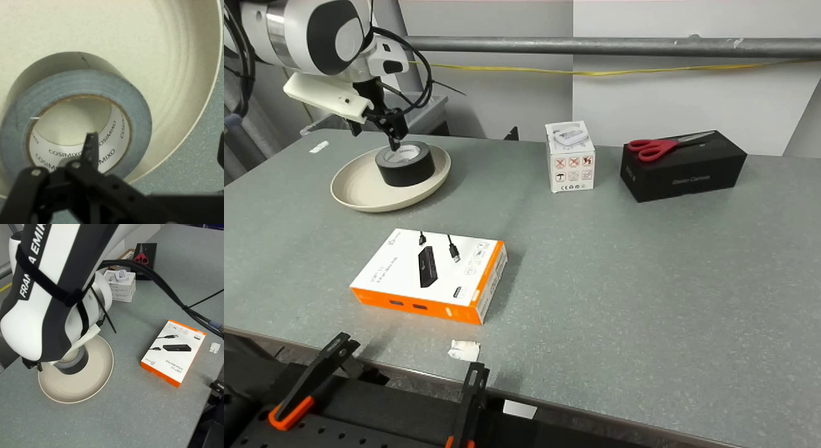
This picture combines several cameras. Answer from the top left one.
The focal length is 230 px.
- Work out how far the tape near [88, 82] is from the camera's viewpoint. In centimetres, please. Round it.
= 14
- Work out how far the plate near [217, 62] is from the camera's viewpoint. In centimetres, please. Round it.
= 20
- Work out how far the surface at [177, 104] is from the camera's viewpoint. In centimetres, please. Round it.
= 23
- Work out how far the surface at [85, 150] is from the camera's viewpoint. In centimetres, please. Round it.
= 13
- Work out how far the surface at [189, 101] is from the camera's viewpoint. In centimetres, please. Round it.
= 23
